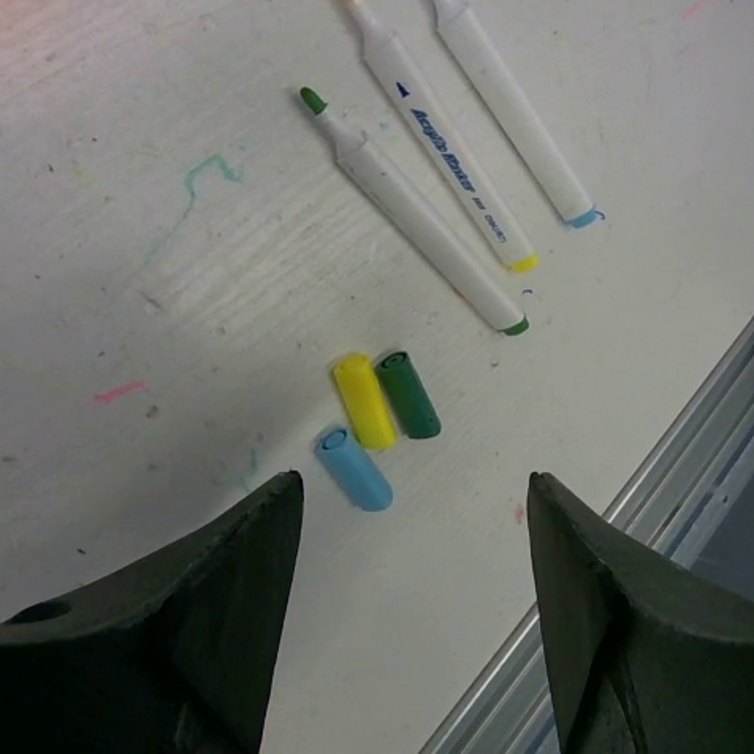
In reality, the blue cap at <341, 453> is 13 millimeters wide.
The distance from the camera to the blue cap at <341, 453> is 196 millimeters.
